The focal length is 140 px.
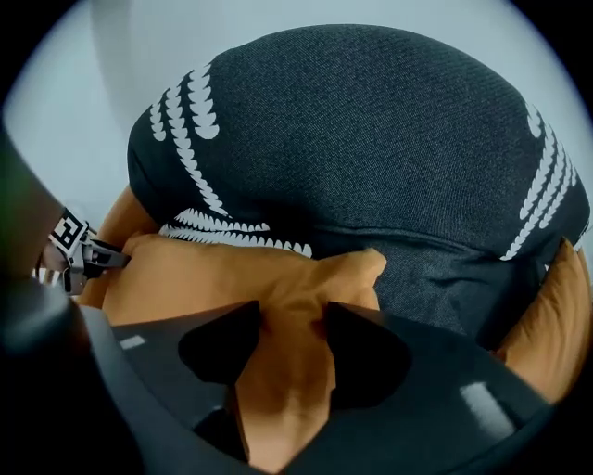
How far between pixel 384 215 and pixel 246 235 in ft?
0.784

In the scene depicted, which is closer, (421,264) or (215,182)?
(421,264)

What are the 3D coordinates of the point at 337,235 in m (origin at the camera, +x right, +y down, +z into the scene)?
(0.068, -0.001, 0.223)

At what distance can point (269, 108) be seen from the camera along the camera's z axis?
0.118 metres

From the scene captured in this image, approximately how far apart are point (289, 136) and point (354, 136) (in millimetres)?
69

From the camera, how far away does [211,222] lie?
0.934 feet

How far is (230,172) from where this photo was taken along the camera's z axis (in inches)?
7.39

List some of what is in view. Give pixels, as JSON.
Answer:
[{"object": "cushion", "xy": [279, 372]}]

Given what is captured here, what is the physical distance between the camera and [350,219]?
199 millimetres

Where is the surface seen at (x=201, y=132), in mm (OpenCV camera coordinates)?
(-133, -146, 148)

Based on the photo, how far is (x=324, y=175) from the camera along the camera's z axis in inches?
6.29

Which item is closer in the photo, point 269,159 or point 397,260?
point 269,159

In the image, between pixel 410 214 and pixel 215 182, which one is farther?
pixel 215 182

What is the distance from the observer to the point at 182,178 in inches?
8.68

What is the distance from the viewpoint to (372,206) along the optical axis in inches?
6.73

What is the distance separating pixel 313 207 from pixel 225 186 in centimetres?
15.0

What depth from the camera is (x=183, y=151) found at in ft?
0.572

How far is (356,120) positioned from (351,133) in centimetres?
1.4
